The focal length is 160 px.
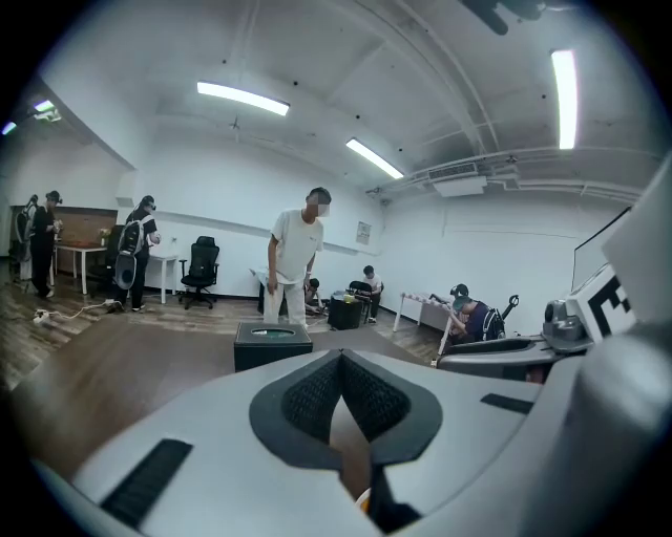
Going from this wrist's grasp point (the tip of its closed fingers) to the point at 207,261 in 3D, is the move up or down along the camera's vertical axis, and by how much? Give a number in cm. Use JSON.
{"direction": "up", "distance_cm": 19.7}

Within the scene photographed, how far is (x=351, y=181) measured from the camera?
3.88 m

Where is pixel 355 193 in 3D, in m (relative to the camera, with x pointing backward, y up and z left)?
(-4.050, 2.063, -0.438)

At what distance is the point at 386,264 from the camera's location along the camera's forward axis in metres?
4.43

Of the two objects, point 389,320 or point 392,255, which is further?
point 392,255

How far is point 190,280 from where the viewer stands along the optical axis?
6.775 ft

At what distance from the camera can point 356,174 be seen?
3608mm

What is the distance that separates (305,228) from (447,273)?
3.18m

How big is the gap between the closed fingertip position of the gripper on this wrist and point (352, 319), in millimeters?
2694

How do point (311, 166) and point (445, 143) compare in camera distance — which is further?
point (311, 166)

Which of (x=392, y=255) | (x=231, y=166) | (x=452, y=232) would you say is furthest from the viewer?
(x=392, y=255)

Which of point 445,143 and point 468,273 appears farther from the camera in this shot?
point 468,273

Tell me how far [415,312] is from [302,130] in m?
4.61

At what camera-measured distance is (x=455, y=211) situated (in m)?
2.98

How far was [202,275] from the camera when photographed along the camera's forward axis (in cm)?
230.8

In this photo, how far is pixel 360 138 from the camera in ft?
8.42

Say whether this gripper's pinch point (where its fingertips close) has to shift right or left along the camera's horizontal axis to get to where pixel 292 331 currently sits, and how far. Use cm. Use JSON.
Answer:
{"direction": "left", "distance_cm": 15.7}

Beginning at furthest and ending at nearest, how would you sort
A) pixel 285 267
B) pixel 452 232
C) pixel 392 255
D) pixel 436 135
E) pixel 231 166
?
pixel 392 255, pixel 452 232, pixel 231 166, pixel 436 135, pixel 285 267

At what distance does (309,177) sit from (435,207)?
10.117 feet

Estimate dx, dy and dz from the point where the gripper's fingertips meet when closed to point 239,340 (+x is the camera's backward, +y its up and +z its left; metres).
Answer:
(-0.239, -0.129, 0.262)

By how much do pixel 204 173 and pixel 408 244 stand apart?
4.87 meters

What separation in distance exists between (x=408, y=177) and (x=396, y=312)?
11.062 ft

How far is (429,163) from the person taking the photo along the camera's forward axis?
2.81 metres

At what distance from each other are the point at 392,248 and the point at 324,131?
327.9 centimetres

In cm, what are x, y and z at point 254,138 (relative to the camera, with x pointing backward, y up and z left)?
(-241.5, 260.8, 168.3)

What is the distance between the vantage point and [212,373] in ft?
1.05

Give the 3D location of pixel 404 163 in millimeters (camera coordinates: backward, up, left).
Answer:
(-3035, 2397, -1470)
